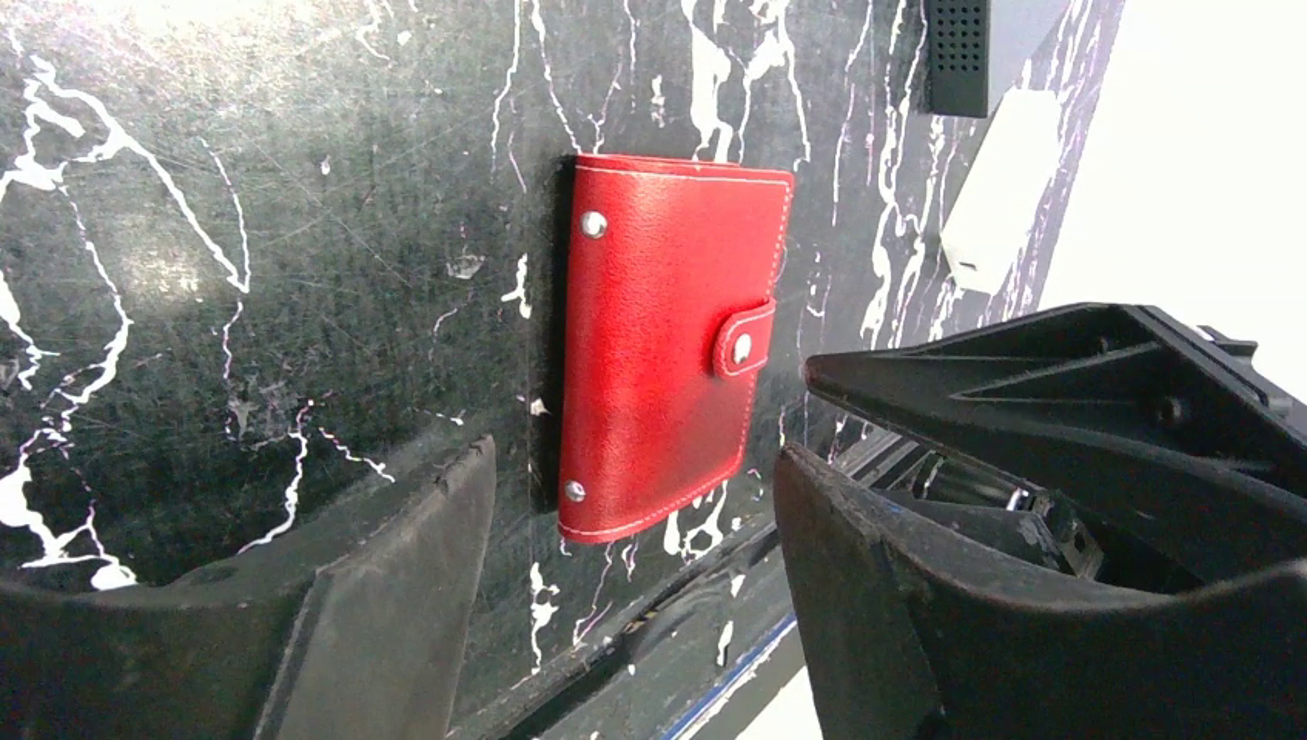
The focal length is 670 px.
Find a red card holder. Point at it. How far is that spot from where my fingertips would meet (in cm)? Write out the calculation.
Where the fingertips would meet: at (630, 455), depth ≈ 14.9 cm
Red card holder: at (678, 222), depth ≈ 16.9 cm
Ahead = object depth − fingertip depth = 16.9 − 14.9 = 2.0 cm
Right of the fingertips ≈ 1.2 cm
Down from the fingertips ≈ -5.7 cm
Distance = √(ahead² + right² + down²) = √(2.0² + 1.2² + (-5.7)²) = 6.2 cm
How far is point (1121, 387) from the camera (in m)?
0.16
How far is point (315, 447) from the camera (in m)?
0.14
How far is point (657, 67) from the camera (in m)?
0.18
